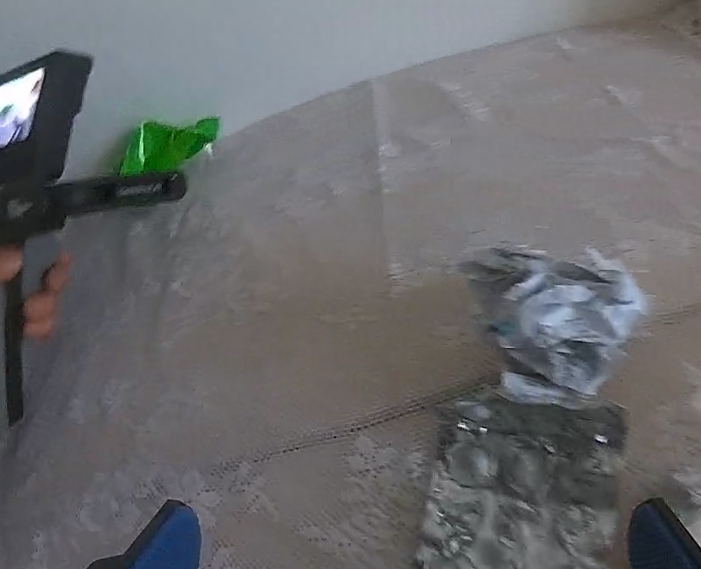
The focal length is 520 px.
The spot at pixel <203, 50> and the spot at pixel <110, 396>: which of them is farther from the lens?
The spot at pixel <203, 50>
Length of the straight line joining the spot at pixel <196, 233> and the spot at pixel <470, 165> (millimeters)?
183 mm
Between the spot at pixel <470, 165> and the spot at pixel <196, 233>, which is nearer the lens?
The spot at pixel <470, 165>
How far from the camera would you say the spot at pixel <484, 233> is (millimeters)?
257 mm
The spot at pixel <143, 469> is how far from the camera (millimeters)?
239 mm
